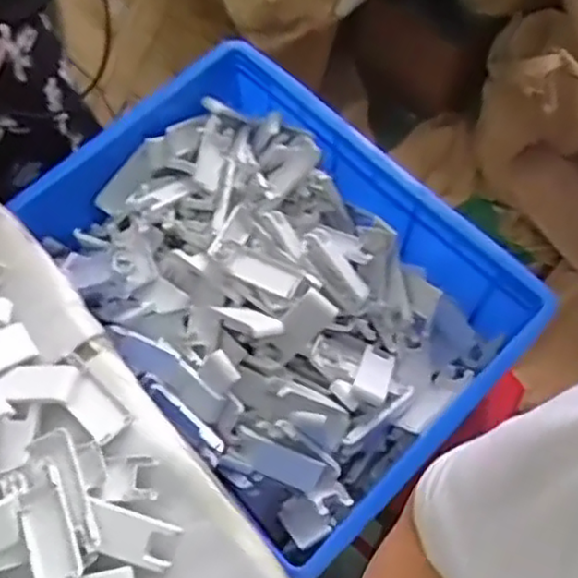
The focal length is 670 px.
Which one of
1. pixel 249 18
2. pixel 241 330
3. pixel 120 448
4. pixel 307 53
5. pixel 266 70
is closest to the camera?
pixel 120 448

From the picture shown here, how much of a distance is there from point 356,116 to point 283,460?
1103 mm

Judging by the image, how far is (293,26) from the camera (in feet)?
4.18

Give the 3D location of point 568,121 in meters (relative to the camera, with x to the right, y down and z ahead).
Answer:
(0.478, -0.287, 1.157)

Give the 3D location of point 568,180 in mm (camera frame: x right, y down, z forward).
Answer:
(516, -201, 1250)

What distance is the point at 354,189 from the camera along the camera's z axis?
0.84 metres

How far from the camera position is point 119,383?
2.066ft

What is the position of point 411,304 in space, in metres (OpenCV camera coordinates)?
(0.144, 0.018, 0.794)

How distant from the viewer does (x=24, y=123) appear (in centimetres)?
79.4

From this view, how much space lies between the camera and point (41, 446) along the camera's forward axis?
56.5 cm

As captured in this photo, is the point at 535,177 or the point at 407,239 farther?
the point at 535,177

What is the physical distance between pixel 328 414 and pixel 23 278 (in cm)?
34.5

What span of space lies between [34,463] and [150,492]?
3.95 inches

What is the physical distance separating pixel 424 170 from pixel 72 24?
916mm

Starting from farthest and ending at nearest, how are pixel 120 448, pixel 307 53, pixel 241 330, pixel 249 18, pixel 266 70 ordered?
pixel 307 53 > pixel 249 18 > pixel 266 70 > pixel 241 330 > pixel 120 448

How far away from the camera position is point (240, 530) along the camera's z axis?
1.925 ft

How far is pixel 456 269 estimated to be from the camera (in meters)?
0.81

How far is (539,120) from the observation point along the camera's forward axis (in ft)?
3.88

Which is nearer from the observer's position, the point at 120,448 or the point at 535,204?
the point at 120,448

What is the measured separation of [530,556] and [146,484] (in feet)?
1.31

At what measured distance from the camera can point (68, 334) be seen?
65.2cm

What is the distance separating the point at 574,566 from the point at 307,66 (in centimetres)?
145.1

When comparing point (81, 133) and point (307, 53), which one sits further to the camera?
point (307, 53)
